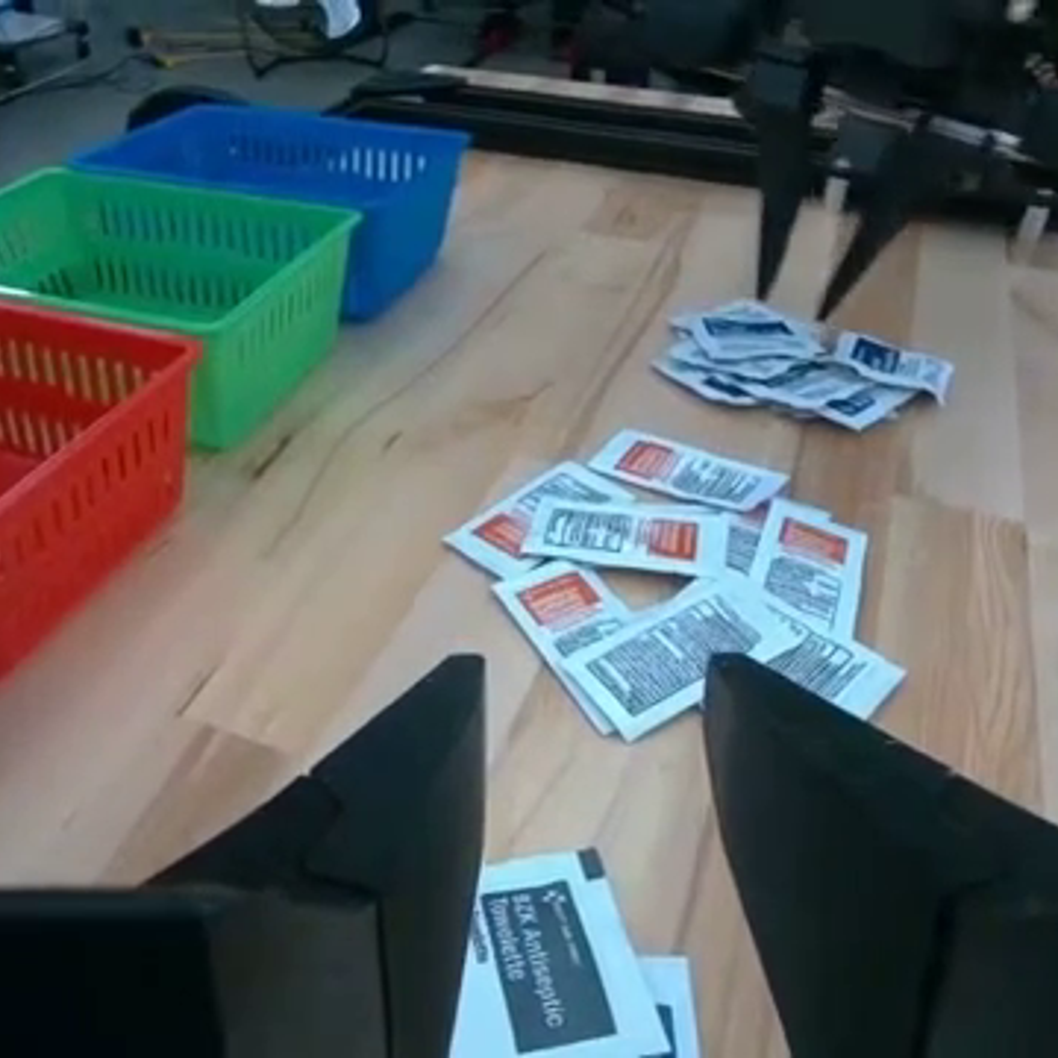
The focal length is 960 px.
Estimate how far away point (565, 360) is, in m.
0.401
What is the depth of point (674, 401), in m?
0.377
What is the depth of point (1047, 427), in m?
0.369
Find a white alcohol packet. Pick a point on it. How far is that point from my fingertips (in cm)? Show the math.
Where the fingertips would meet: at (603, 704), depth ≈ 11.0 cm
White alcohol packet: at (648, 459), depth ≈ 34.4 cm
Ahead = object depth − fingertip depth = 34.4 − 11.0 = 23.4 cm
Right of the fingertips ≈ 3.8 cm
Down from the fingertips ≈ -4.7 cm
Straight-line distance = √(ahead² + right² + down²) = √(23.4² + 3.8² + (-4.7)²) = 24.2 cm
